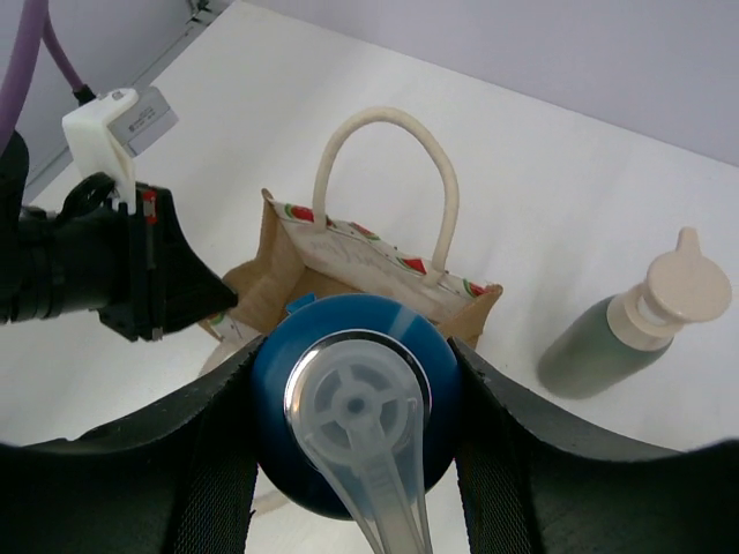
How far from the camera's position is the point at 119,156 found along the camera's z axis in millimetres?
257

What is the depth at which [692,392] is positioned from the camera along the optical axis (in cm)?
44.2

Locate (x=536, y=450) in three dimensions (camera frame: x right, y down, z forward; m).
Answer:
(0.025, 0.025, 0.067)

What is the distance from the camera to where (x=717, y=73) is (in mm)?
471

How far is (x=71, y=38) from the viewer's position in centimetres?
66.4

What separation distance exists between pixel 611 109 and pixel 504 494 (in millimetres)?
616

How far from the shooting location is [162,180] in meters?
0.60

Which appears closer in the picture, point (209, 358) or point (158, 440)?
point (158, 440)

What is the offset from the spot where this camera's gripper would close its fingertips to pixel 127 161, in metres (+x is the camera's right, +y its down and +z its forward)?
(-0.137, -0.090, 0.112)

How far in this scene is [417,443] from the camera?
0.10 meters

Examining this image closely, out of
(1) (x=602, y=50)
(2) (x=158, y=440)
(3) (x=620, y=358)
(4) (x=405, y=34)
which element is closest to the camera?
(2) (x=158, y=440)

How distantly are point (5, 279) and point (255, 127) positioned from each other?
462mm

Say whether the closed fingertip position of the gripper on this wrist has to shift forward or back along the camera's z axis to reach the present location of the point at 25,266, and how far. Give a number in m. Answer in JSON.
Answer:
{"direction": "forward", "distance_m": 0.084}

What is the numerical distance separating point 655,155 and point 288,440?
0.63 m

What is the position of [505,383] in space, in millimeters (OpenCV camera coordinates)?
(31, 23, 102)

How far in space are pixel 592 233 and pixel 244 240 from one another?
415 millimetres

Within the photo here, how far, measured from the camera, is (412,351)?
111 mm

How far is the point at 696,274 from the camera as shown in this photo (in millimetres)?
275

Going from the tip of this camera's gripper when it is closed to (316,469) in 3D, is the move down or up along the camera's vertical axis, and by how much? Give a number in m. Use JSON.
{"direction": "down", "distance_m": 0.022}

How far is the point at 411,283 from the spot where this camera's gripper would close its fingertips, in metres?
0.26

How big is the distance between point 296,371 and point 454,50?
2.061 ft

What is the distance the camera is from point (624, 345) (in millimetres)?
328

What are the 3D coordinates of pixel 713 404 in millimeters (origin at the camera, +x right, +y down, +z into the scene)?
(336, 121, 436)

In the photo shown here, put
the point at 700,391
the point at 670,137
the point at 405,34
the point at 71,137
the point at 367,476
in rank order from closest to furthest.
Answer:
the point at 367,476 → the point at 71,137 → the point at 700,391 → the point at 670,137 → the point at 405,34

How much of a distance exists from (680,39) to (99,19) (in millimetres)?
785

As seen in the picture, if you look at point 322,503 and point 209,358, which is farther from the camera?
point 209,358

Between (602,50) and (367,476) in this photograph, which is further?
(602,50)
